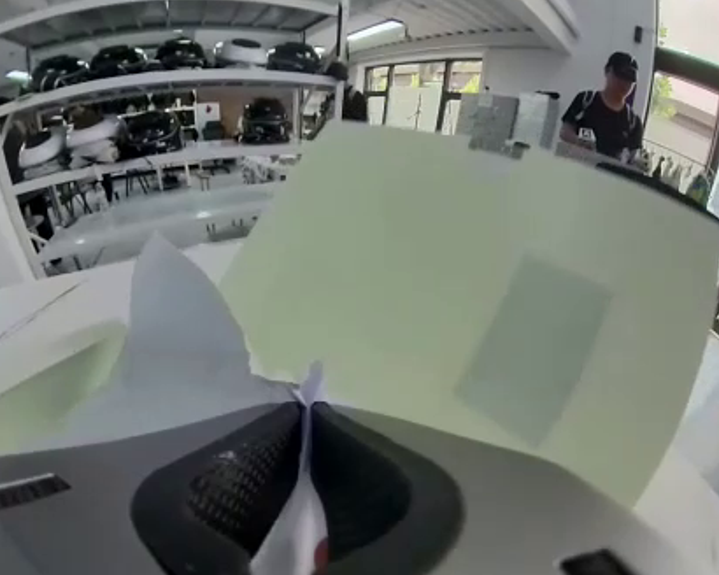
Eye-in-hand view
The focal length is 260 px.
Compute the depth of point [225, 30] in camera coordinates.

1465 mm

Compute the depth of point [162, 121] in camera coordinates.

1210 mm

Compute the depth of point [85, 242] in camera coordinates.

1224 mm

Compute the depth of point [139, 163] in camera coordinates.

1133 mm

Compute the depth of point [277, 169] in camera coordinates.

2566 mm

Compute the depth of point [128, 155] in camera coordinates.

1124 mm

